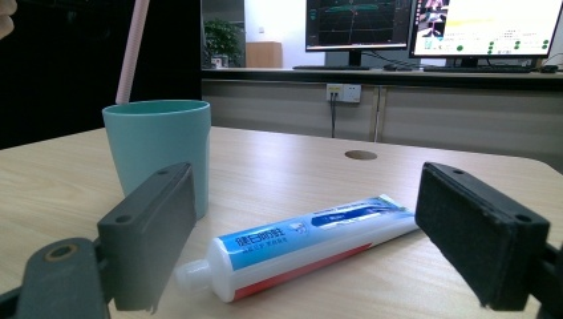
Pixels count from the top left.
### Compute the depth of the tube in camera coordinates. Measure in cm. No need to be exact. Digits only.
17

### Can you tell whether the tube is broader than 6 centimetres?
no

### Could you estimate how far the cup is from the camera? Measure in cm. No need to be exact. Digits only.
21

